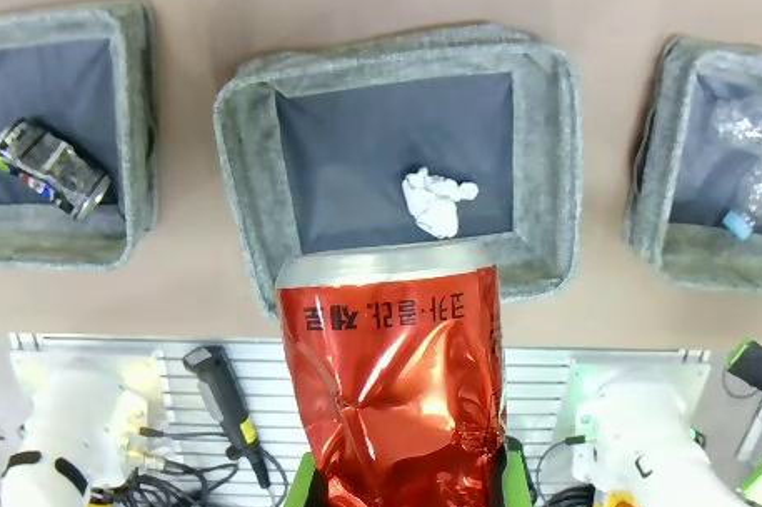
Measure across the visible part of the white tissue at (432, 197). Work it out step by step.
Actual span ~ 5.4 cm
Edges: (402, 181), (455, 210)
Span in the image = sqrt((455 - 402)**2 + (210 - 181)**2) = 60 px
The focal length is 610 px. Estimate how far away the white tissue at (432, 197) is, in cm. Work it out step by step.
Distance = focal length * actual span / span in the image = 610 * 5.4 / 60 = 54.9 cm
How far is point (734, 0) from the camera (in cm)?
44.7
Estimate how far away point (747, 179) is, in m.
0.516
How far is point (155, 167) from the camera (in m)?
0.494
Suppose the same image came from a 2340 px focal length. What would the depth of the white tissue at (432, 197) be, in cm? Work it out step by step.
Distance = focal length * actual span / span in the image = 2340 * 5.4 / 60 = 210.6 cm
